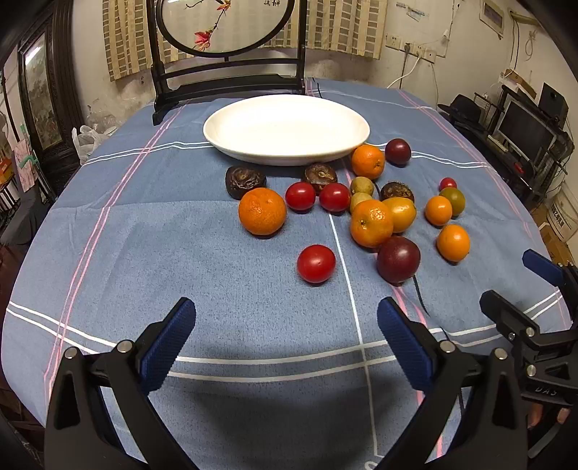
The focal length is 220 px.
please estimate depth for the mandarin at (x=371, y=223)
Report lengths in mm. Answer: 180
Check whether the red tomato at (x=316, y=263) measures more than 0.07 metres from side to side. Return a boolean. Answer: False
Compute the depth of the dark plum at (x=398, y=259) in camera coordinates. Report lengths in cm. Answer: 15.9
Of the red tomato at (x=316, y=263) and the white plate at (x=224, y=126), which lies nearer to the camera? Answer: red tomato
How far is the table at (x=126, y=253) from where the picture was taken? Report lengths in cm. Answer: 18.8
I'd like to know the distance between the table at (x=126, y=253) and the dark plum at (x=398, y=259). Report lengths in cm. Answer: 25.7
